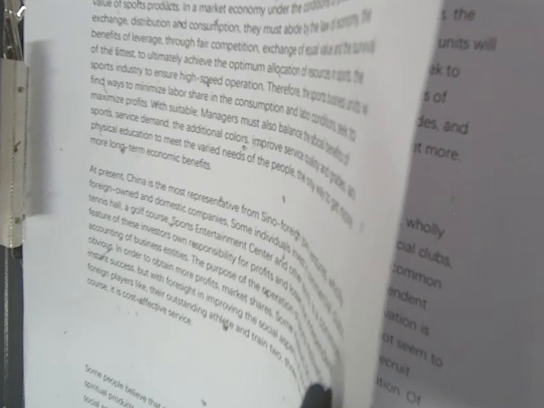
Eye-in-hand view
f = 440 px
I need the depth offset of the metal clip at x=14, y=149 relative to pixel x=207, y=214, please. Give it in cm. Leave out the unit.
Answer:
2.4
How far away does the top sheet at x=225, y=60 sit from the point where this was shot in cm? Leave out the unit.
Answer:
14.6
